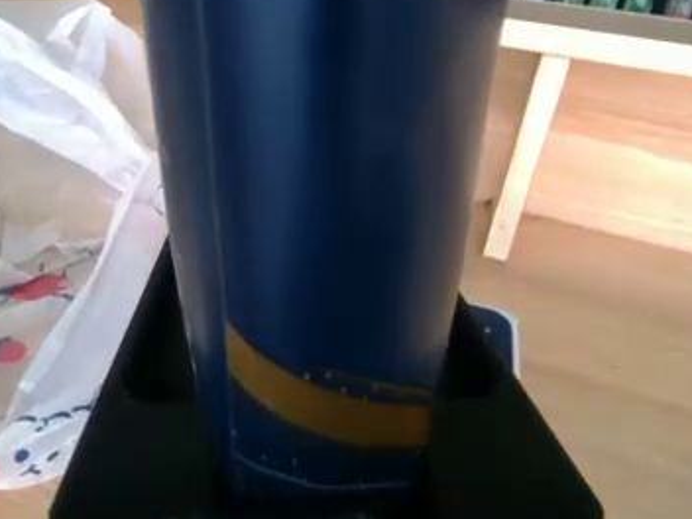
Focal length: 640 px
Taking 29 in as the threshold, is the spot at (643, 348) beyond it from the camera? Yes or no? No
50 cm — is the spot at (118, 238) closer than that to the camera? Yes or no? Yes
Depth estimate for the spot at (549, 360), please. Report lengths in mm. Roughly 421 mm
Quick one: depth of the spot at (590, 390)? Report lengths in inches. Roughly 15.9 in
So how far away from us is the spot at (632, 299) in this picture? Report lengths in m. Roughly 0.501 m
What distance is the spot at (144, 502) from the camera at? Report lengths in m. Roughly 0.066 m
